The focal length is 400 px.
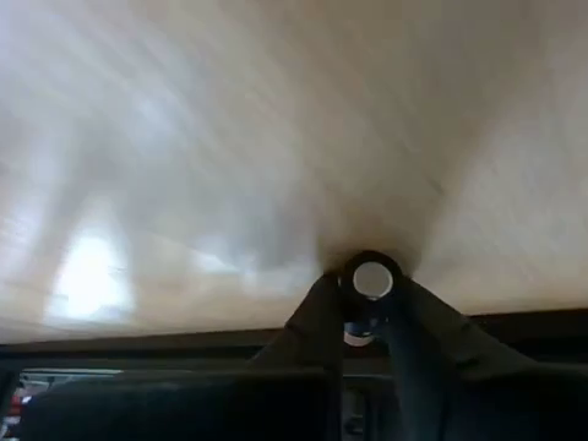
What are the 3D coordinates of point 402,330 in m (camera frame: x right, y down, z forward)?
(0.023, 0.023, 0.081)

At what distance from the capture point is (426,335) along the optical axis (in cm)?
7.1

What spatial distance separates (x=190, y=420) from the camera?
0.037m

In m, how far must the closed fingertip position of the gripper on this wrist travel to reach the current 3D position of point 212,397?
0.077

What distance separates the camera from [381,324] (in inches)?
3.78

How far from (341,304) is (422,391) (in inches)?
1.15

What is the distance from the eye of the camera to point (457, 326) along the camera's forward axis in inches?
2.87

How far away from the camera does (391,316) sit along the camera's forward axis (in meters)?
0.089

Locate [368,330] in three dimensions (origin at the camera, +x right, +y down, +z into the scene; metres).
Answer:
(0.019, 0.028, 0.099)

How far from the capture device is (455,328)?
72mm

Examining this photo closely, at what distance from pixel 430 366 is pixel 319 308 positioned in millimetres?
25

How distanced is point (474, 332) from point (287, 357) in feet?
0.116

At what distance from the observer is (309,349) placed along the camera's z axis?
0.066 meters

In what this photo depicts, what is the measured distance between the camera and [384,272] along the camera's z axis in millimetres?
97

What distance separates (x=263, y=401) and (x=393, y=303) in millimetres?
59

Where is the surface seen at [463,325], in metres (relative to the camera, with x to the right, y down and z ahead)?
(0.033, 0.020, 0.073)

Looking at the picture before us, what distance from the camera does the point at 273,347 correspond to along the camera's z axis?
67mm

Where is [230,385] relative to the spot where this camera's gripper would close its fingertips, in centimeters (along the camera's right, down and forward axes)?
(-2.5, -0.4, -7.2)

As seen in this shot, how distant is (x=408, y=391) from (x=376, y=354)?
7.8 centimetres

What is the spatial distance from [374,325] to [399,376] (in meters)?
0.016
